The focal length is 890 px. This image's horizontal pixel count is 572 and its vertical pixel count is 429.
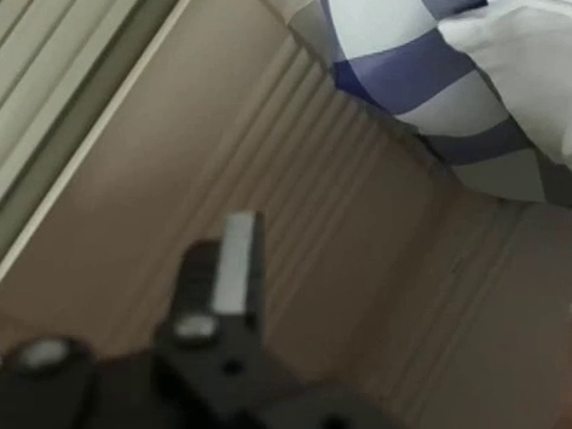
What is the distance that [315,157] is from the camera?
1.423ft

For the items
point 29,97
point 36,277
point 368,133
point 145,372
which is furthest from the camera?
point 368,133

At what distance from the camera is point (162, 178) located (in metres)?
0.374

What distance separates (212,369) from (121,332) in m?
0.284

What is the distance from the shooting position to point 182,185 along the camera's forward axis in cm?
38.3

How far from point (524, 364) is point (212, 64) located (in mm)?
233

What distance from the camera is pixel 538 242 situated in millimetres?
491

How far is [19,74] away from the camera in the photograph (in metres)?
0.285

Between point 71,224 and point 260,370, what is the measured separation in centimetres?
25.3

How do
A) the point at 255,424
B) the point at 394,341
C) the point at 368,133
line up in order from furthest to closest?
the point at 394,341, the point at 368,133, the point at 255,424

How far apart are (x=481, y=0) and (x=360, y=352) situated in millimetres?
235

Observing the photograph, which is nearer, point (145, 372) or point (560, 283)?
point (145, 372)

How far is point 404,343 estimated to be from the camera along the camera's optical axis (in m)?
0.515

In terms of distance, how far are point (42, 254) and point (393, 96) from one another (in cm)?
16.2

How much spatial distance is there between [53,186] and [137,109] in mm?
72

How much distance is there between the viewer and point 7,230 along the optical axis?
28.8 centimetres

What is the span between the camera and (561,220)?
1.594 feet

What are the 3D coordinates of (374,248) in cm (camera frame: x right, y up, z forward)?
(4.9, -1.8, 49.1)

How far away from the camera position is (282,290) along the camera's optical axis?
0.451 m

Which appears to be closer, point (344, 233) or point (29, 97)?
point (29, 97)

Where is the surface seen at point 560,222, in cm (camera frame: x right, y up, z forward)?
(15.1, -0.4, 48.5)

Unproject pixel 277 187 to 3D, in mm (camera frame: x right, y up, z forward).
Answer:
(-4, 13, 423)

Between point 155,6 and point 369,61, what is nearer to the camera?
point 155,6
